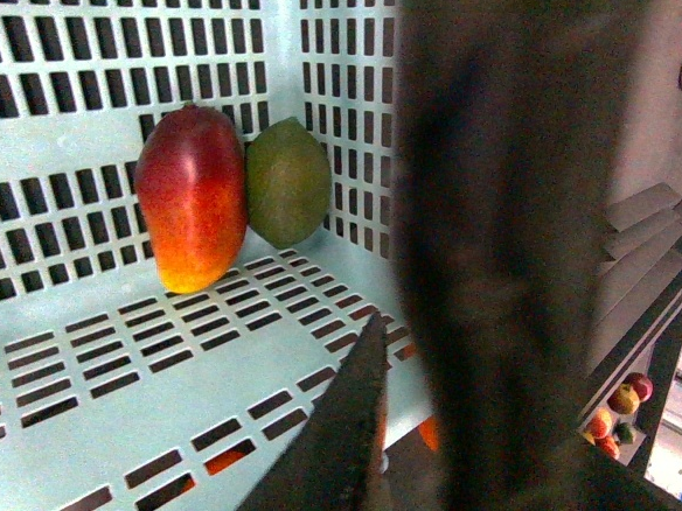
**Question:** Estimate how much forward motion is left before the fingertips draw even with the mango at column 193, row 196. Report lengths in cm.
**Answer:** 16.5

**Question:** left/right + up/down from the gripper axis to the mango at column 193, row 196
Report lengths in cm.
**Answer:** 11.0 to the left; 4.7 down

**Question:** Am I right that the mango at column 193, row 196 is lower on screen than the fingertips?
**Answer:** no

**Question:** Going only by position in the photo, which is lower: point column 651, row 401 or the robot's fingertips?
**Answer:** point column 651, row 401

